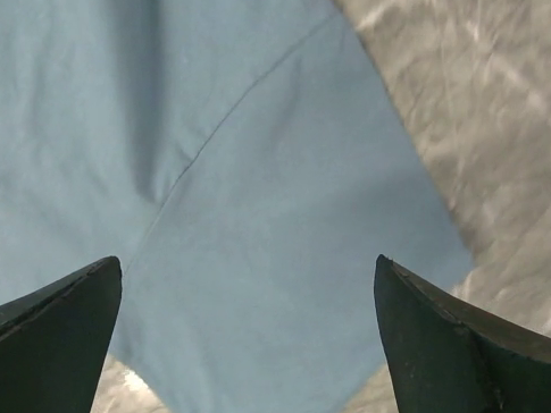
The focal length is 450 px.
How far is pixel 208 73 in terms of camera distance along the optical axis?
0.251 metres

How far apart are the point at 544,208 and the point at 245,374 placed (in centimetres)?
18.5

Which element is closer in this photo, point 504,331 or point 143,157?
point 504,331

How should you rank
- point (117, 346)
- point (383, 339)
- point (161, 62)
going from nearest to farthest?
point (383, 339) < point (161, 62) < point (117, 346)

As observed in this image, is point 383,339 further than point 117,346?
No

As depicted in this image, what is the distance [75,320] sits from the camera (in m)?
0.112

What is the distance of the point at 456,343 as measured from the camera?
0.086 metres

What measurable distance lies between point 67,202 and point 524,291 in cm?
26.6

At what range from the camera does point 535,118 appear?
0.725 feet

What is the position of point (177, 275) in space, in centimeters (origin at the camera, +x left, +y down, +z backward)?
(5.9, 4.1, -26.6)

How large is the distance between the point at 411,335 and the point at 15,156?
0.270 m

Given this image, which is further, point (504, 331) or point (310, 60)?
point (310, 60)

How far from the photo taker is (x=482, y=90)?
22.4 centimetres

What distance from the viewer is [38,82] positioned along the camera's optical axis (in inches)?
10.72

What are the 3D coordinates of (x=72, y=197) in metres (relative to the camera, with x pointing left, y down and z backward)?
(0.127, -0.005, -0.275)

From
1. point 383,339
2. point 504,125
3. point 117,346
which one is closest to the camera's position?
point 383,339

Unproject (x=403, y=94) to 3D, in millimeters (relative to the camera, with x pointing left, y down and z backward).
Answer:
(-66, -57, -232)

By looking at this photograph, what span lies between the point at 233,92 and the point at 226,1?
0.049 m

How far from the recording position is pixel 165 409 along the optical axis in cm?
27.7

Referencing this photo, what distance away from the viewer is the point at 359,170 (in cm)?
23.9

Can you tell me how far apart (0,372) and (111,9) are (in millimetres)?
234

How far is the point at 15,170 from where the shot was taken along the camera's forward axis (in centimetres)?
28.1

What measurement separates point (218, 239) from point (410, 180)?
4.37 inches
